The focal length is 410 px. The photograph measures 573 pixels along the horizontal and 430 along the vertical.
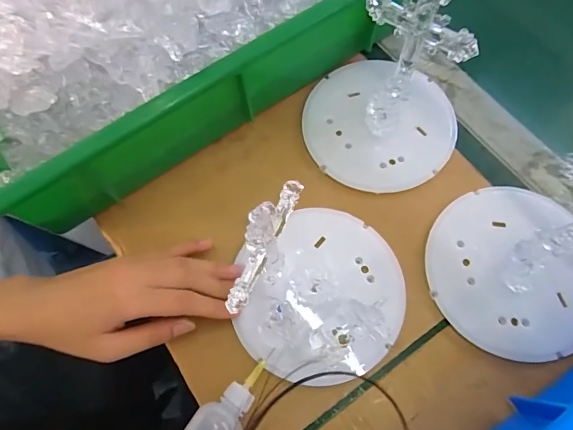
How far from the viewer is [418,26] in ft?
0.961

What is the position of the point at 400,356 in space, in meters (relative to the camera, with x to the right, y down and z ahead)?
(0.084, 0.104, 0.298)

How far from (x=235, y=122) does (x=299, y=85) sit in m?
0.071

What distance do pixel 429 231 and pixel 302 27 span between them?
0.184m

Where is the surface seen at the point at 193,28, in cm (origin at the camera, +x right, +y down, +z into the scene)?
(-6.9, -13.9, 30.3)

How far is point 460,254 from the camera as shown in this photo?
31.5cm

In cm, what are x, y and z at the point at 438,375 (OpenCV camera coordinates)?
(11.0, 11.6, 29.2)

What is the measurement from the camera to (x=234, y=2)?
0.338m

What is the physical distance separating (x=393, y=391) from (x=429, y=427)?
31 millimetres

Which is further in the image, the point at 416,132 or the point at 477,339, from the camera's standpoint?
the point at 416,132

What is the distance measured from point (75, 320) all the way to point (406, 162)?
279 mm

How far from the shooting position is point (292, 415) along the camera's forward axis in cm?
28.1

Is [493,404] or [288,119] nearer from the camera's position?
[493,404]

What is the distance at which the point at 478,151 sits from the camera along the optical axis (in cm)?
35.3

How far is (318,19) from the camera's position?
0.300 metres

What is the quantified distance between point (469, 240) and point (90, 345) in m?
0.287

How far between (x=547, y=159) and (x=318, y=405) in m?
0.281

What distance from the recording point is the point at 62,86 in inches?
12.49

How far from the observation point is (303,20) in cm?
29.7

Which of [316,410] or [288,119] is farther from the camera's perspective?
[288,119]

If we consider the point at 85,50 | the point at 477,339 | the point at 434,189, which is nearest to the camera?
the point at 85,50

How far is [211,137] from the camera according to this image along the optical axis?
0.361 metres

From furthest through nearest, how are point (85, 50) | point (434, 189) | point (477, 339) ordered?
point (434, 189) → point (477, 339) → point (85, 50)
